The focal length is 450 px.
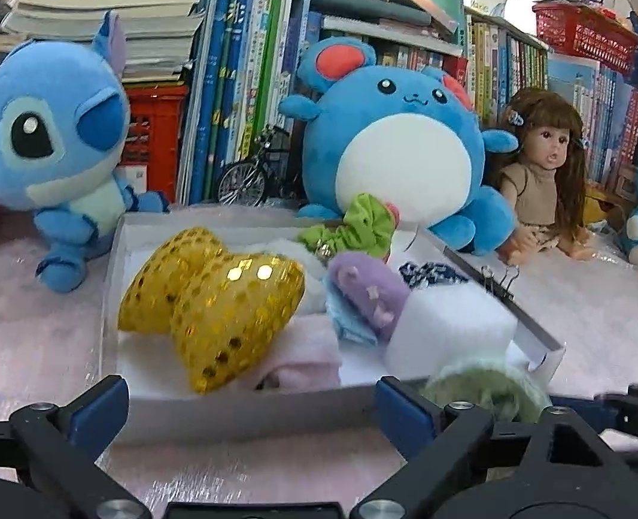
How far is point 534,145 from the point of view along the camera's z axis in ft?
1.725

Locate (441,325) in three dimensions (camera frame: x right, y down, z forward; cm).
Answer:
(6.7, 3.5, 23.6)

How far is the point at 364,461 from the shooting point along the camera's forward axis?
212 mm

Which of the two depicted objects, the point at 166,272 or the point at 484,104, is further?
the point at 484,104

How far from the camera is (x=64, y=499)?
5.6cm

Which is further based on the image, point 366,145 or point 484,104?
point 484,104

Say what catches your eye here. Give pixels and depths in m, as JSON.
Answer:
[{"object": "white foam block", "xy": [447, 332], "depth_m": 0.232}, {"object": "round blue mouse plush", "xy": [400, 135], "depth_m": 0.420}, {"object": "green scrunchie", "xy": [367, 226], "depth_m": 0.360}, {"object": "white shallow box", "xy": [238, 414], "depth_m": 0.195}, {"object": "green-striped cloth", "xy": [484, 385], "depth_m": 0.184}, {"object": "gold sequin bow", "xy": [213, 304], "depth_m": 0.200}]

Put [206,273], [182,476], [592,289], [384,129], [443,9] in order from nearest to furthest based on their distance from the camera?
[182,476]
[206,273]
[384,129]
[592,289]
[443,9]

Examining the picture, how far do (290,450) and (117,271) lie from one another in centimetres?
17.7

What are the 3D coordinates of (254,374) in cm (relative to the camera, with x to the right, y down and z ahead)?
(-3.0, 5.4, 20.4)

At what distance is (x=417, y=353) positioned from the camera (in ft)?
0.829

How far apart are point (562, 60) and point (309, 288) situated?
2.294ft

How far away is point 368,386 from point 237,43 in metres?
0.379

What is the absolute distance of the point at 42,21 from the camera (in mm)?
324

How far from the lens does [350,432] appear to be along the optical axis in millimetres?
228

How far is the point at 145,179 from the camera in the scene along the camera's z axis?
1.455 ft

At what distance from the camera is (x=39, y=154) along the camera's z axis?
0.242m

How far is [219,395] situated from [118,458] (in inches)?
2.34
